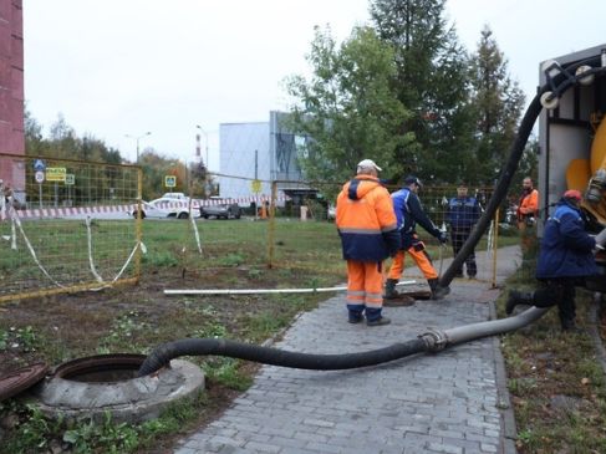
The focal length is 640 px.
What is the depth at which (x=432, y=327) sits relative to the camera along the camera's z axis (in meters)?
6.80

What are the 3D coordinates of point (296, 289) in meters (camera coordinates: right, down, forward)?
(-0.09, 0.89, 9.15)

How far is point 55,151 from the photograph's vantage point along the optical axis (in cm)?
5971

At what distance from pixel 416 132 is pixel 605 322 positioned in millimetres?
15962

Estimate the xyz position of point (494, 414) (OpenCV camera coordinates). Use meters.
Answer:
(1.30, 1.28, 4.28)

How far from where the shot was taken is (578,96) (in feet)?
28.5

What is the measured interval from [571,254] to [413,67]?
17182 millimetres

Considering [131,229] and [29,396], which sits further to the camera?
[131,229]

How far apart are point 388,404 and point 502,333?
7.93ft

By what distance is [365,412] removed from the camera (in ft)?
14.1

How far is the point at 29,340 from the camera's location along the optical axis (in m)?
5.76

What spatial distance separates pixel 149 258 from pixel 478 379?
8029mm

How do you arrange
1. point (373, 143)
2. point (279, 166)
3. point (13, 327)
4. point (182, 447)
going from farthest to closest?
1. point (279, 166)
2. point (373, 143)
3. point (13, 327)
4. point (182, 447)

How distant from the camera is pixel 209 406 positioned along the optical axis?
14.4 ft

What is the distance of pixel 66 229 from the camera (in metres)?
9.21

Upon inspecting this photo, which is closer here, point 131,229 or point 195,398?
point 195,398

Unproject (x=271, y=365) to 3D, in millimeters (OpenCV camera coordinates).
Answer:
(-237, 1059, 4889)

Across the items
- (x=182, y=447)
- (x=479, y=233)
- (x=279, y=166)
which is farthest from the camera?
(x=279, y=166)

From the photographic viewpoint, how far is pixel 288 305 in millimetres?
7932

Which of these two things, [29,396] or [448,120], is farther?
[448,120]

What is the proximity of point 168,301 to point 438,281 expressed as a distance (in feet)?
11.6

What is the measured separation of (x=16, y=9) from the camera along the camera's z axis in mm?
53452

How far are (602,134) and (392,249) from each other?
3.59m
